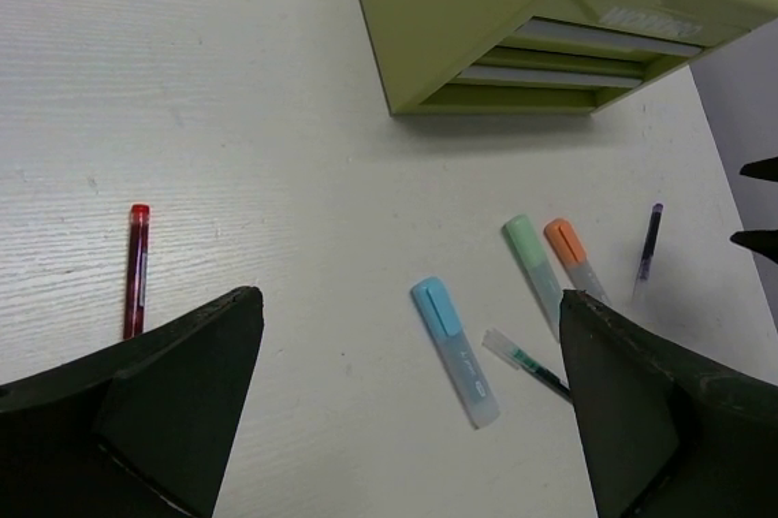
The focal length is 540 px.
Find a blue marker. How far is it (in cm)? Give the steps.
Location: (430, 293)
Edges: (423, 280), (490, 422)
Size in the image = √((490 − 423)² + (422 − 280)²) = 157 px
True size ≈ 12.0 cm
Depth = focal length × true size / size in the image = 540 × 12.0 / 157 = 41.3 cm
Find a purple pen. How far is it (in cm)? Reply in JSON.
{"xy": [643, 276], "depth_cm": 57.8}
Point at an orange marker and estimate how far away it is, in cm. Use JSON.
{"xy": [561, 234], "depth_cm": 49.8}
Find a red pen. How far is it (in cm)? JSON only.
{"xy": [138, 248], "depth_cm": 30.0}
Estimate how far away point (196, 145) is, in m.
0.336
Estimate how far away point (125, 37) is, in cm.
32.6
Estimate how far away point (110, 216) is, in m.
0.299
